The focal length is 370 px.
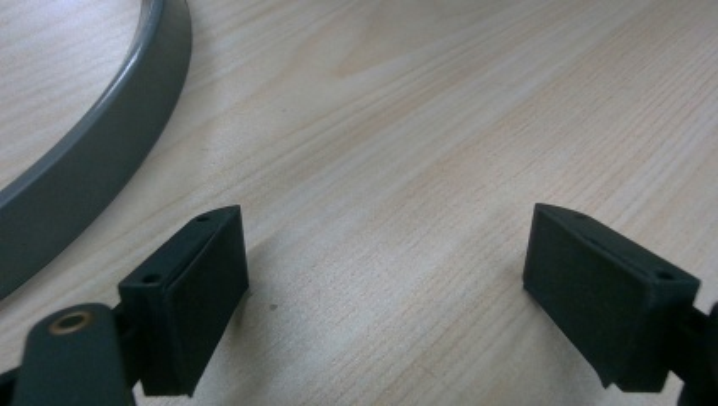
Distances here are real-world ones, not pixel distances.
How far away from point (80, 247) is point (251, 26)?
0.108m

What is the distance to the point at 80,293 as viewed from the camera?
0.333ft

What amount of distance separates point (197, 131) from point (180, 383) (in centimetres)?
9.1

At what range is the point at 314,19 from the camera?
0.523 ft

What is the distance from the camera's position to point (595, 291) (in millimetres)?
70

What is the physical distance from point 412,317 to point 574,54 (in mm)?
129

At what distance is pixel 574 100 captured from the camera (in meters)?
0.138

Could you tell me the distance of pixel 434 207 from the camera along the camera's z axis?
115 mm

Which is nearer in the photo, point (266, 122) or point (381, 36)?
point (266, 122)

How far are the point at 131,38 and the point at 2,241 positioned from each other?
0.099 m

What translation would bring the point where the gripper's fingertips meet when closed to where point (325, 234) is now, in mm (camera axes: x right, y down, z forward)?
(-19, 2, -3)

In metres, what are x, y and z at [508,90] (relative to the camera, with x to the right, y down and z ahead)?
(0.057, -0.043, 0.140)

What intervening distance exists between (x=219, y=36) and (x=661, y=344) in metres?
0.172

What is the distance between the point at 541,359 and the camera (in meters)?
0.094

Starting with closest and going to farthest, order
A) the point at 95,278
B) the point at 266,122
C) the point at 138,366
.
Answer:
the point at 138,366 → the point at 95,278 → the point at 266,122

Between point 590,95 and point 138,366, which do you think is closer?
point 138,366

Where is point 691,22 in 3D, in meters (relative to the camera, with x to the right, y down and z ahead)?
(0.146, -0.079, 0.161)

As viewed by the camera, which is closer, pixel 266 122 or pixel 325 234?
pixel 325 234

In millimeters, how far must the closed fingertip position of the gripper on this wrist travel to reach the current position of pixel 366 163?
24

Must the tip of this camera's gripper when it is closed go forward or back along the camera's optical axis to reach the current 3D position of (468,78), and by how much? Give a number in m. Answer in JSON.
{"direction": "forward", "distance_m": 0.029}

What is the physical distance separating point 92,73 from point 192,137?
5.6 centimetres

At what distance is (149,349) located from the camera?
62 millimetres

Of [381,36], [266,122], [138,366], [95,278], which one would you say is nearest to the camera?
[138,366]

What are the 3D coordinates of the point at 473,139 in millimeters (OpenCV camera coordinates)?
(40, -22, 128)

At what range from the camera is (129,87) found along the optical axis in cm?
11.1

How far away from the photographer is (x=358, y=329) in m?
0.097

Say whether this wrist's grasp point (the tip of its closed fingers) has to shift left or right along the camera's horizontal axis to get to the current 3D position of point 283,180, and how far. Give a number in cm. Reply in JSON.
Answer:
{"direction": "left", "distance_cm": 3.4}
